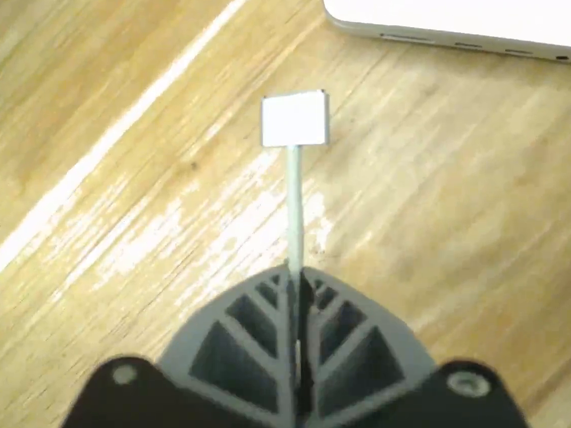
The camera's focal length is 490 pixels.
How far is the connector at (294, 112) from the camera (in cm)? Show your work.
Actual span: about 1.3 cm
Endpoints: (294, 92), (295, 145)
Span in the image = sqrt((295 - 294)^2 + (145 - 92)^2) = 53 px
Distance from the camera = focal length * actual span / span in the image = 490 * 1.3 / 53 = 12.0 cm
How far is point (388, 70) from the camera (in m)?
0.160
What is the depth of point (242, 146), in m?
0.166
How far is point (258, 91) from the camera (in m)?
0.168
